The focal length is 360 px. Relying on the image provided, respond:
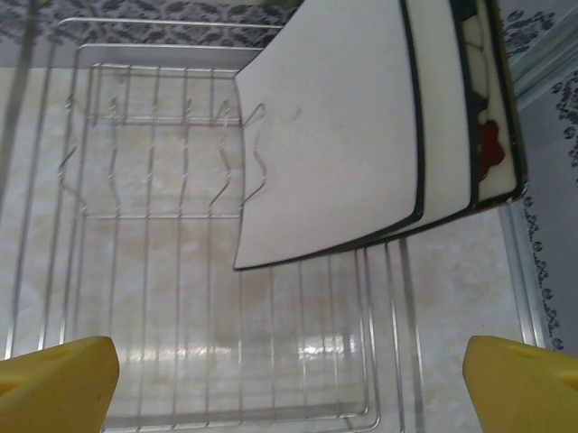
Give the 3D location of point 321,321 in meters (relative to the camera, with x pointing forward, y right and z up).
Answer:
(0.369, 0.034, -0.105)

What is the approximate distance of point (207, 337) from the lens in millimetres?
354

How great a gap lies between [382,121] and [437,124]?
3.0cm

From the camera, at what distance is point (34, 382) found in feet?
0.218

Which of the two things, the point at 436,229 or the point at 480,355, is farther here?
the point at 436,229

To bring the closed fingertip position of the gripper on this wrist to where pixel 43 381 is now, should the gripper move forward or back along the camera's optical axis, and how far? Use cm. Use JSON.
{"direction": "back", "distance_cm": 2.6}

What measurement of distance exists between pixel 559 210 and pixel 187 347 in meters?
0.446

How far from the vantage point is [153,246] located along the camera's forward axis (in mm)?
370

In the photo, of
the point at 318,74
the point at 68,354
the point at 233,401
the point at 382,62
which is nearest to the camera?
the point at 68,354

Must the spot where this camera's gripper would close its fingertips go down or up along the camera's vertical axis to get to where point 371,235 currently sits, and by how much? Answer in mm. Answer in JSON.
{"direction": "up", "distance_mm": 27}

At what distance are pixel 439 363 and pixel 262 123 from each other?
0.309 m

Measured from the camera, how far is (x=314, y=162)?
259mm

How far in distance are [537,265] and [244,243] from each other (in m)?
0.377

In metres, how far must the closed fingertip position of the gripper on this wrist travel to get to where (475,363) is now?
0.047

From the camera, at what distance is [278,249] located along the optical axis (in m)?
0.287

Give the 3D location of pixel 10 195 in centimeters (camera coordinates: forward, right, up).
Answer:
(36.7, -29.1, 2.6)

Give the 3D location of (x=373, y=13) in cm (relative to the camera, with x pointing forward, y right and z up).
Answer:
(21.8, 5.2, 12.8)

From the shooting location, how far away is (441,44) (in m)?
0.201

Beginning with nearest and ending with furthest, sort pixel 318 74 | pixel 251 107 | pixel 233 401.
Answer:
pixel 318 74, pixel 233 401, pixel 251 107

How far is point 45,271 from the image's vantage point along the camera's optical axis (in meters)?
0.353

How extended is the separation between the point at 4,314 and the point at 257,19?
0.383m

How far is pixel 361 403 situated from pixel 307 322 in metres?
0.096

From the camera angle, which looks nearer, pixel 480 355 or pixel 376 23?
pixel 480 355

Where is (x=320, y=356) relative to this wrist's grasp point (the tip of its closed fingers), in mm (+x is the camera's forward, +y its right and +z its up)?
(268, 31, -104)

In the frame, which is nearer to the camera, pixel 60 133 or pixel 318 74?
pixel 318 74

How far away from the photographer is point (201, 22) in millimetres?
354

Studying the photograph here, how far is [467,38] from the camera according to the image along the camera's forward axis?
22.3 cm
